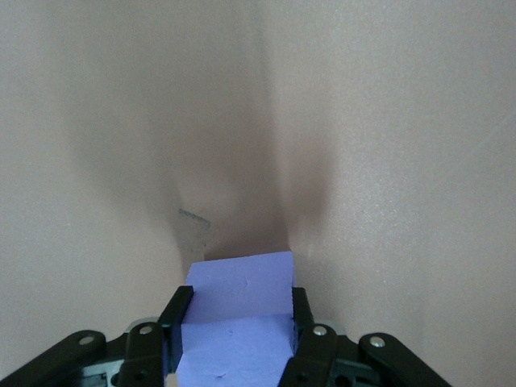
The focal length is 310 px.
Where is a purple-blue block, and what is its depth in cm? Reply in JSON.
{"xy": [237, 322], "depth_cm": 13.4}
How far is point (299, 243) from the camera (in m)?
0.179
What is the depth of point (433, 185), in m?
0.161
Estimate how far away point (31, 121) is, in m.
0.176
